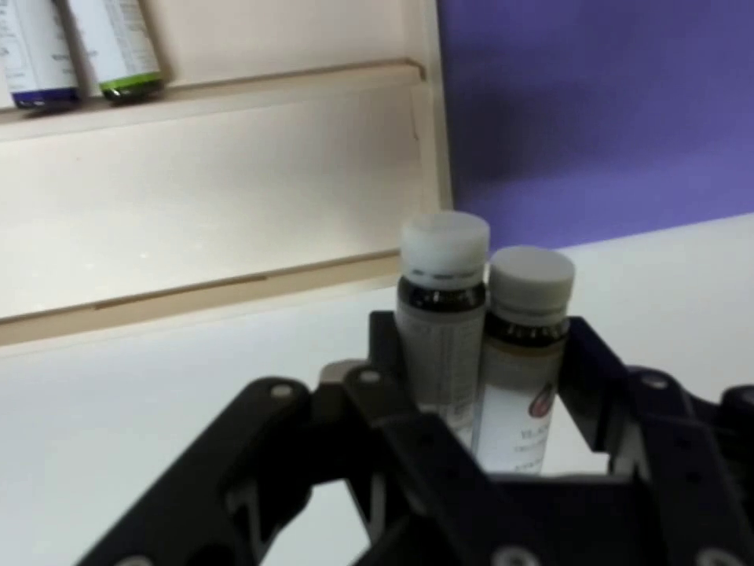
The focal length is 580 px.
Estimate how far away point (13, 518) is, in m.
0.302
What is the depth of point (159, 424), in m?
0.299
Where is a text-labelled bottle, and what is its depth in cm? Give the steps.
Pixel: (446, 237)
Opposite edges: (397, 325), (482, 331)
Apparent size = √((482 − 397)² + (331 − 325)²) = 85 px
Physical size ≈ 2.2 cm
Distance from the camera = focal length × physical size / apparent size = 580 × 2.2 / 85 = 15.0 cm
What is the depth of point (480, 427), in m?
0.165
